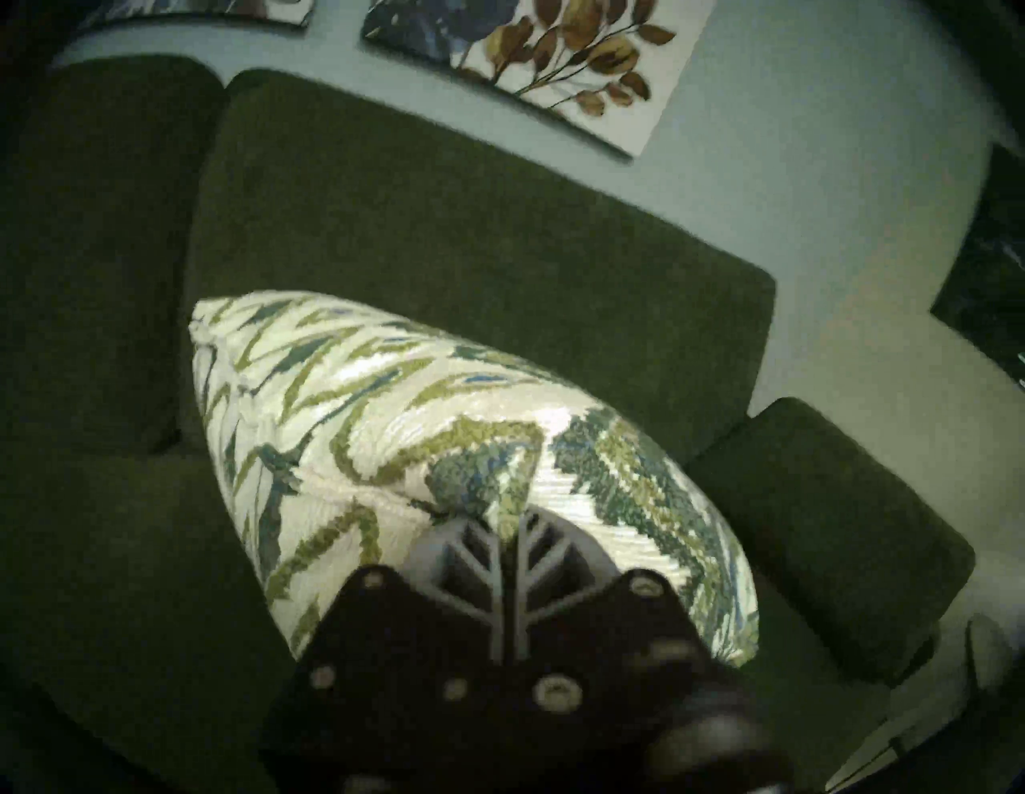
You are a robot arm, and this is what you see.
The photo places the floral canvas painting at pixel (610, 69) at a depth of 68 cm.
